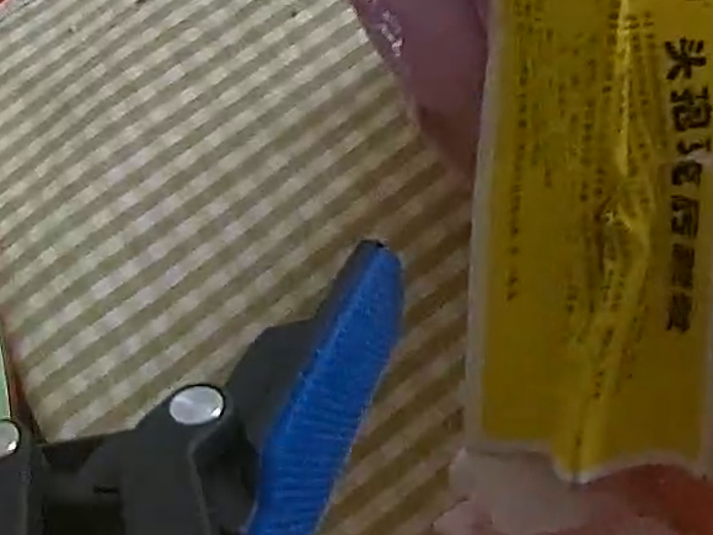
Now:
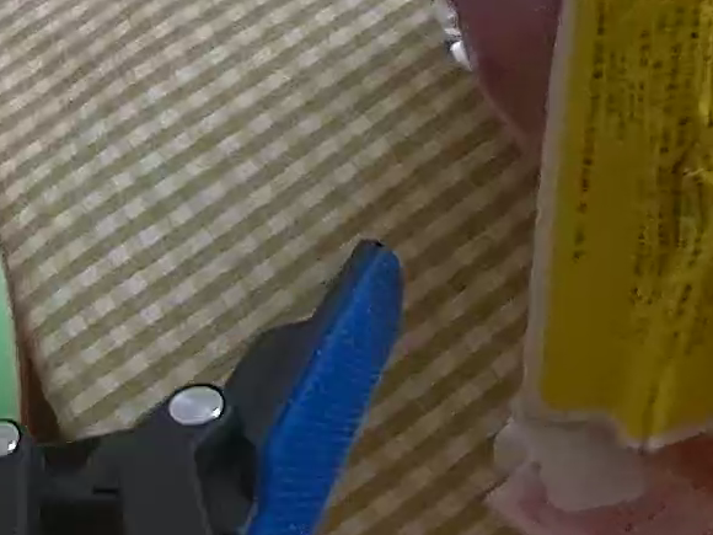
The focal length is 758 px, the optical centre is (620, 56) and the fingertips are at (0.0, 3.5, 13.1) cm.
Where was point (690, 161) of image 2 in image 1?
[611, 208]
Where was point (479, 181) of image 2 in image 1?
[436, 216]
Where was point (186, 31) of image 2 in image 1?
[158, 72]
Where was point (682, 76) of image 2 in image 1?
[598, 129]
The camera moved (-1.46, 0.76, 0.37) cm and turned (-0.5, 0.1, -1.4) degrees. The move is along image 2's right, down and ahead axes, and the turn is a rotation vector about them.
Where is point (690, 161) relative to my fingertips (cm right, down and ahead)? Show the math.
Same point in image 1: (611, 208)
Lens distortion: small
Without the rotation = (611, 208) rotated by (0.5, -0.1, 1.4) degrees = (606, 201)
Disparity in x = 606 - 690 = -84 px
Pixels from centre = 606 - 620 = -14 px
Depth = (focal length × move right - pixels from centre × move ahead) / disparity = (758 × (-1.46) - (-14) × 0.37) / (-84) = (-1106.68 - (-5.18)) / (-84) = -1101.5 / (-84) = 13.1 cm
Right of the camera = (x - centre x) × depth / focal length = (690 - 620) × 13.1 / 758 = 1.2 cm
Down from the camera = (y - centre y) × depth / focal length = (161 - 56) × 13.1 / 758 = 1.8 cm
From the fingertips = (right, down, depth) - fingertips = (1.2, 1.8, 13.1) - (0.0, 3.5, 13.1) = (1.2, -1.7, 0.0) cm
Is that point where the fingertips would close? maybe
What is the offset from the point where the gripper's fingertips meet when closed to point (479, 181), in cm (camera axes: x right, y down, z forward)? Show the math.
Same point in image 1: (436, 216)
Lens distortion: small
Without the rotation = (436, 216) rotated by (0.5, -0.1, 1.4) degrees = (431, 205)
Disparity in x = 431 - 479 = -48 px
Pixels from centre = 431 - 620 = -189 px
Depth = (focal length × move right - pixels from centre × move ahead) / disparity = (758 × (-1.46) - (-189) × 0.37) / (-48) = (-1106.68 - (-69.93)) / (-48) = -1036.75 / (-48) = 21.6 cm
Right of the camera = (x - centre x) × depth / focal length = (479 - 620) × 21.6 / 758 = -4.0 cm
Down from the camera = (y - centre y) × depth / focal length = (181 - 56) × 21.6 / 758 = 3.6 cm
From the fingertips = (right, down, depth) - fingertips = (-4.0, 3.6, 21.6) - (0.0, 3.5, 13.1) = (-4.0, 0.1, 8.5) cm
Is that point where the fingertips would close? no
